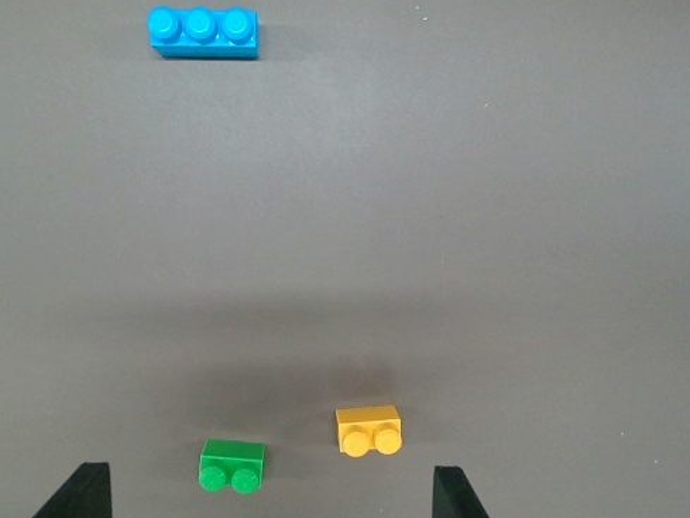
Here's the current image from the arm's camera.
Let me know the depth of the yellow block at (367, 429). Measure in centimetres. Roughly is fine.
54
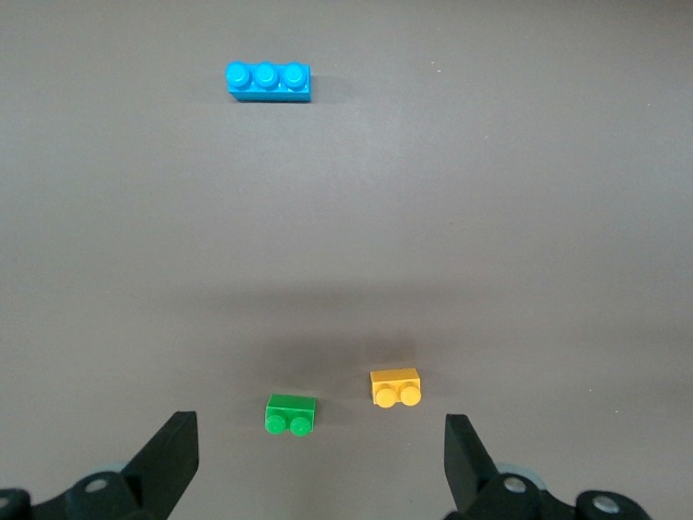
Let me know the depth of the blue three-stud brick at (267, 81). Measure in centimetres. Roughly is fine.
47
